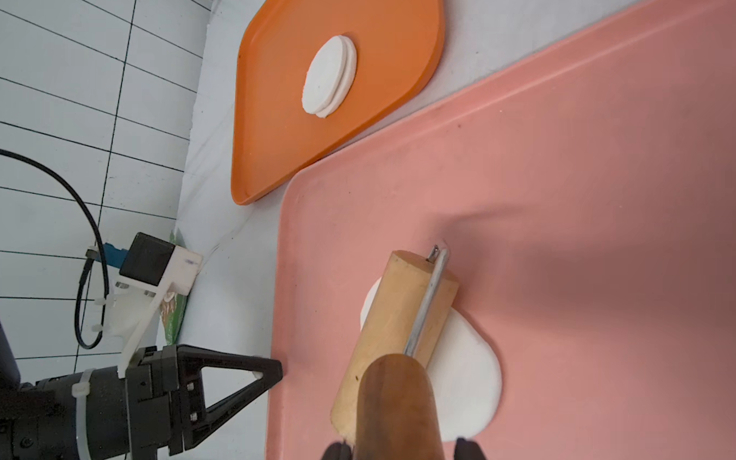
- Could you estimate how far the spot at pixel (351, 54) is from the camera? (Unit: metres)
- 0.310 metres.
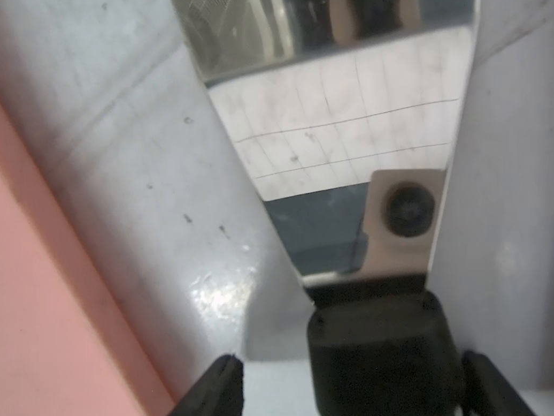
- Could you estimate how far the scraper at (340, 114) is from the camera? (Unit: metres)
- 0.066 metres.
